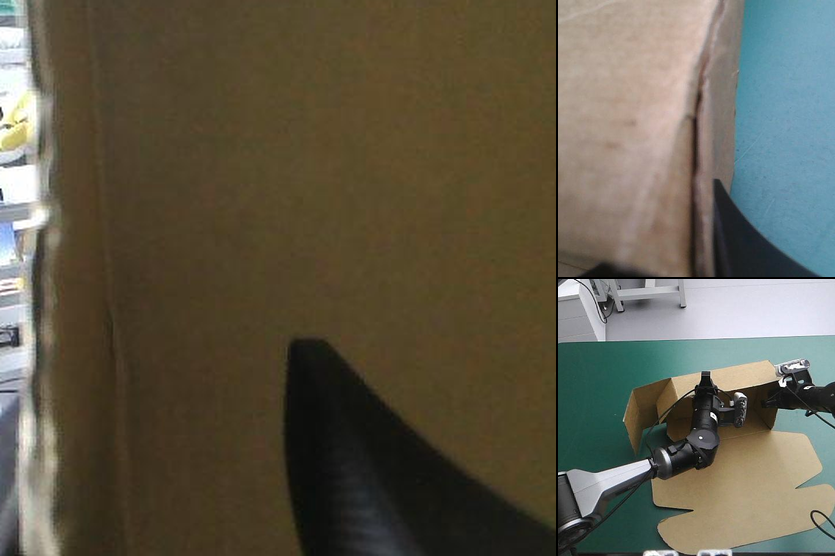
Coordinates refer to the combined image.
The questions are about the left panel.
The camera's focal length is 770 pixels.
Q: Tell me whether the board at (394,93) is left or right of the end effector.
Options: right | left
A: right
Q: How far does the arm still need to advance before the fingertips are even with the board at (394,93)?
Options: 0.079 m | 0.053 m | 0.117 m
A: 0.053 m
